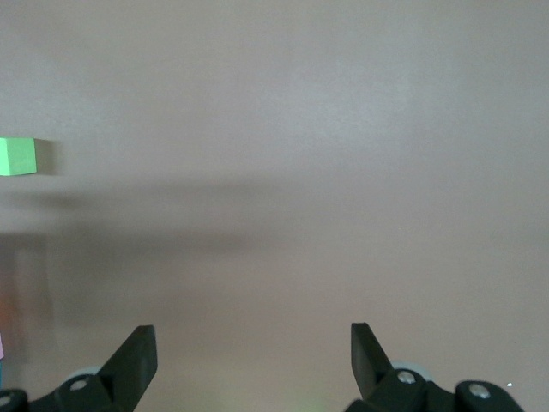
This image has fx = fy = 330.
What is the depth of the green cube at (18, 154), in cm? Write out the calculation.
Real size ≈ 6.0 cm
Edges: (18, 137), (18, 174)
Size in the image = 174 − 137 = 37 px
Distance = focal length × real size / size in the image = 330 × 6.0 / 37 = 53.5 cm
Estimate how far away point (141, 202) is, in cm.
59.4
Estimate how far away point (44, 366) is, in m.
0.660
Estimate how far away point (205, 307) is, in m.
0.628
